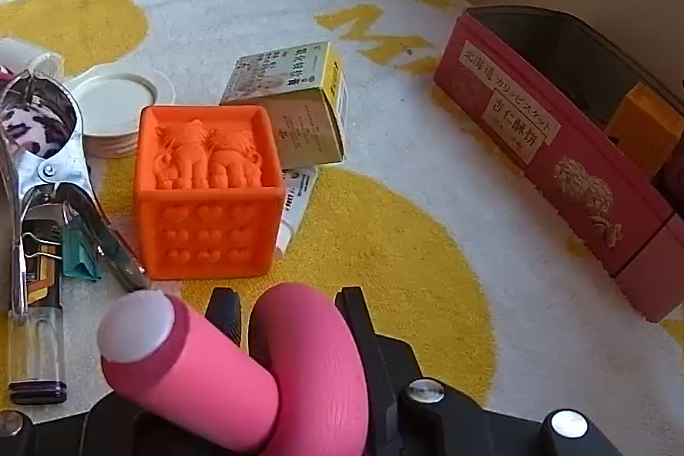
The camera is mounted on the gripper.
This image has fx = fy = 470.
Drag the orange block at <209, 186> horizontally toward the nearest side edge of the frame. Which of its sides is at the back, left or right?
right

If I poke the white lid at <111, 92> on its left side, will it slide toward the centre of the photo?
yes

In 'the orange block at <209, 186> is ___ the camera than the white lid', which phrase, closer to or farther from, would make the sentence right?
closer to

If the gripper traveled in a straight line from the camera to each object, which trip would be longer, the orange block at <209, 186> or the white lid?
the white lid

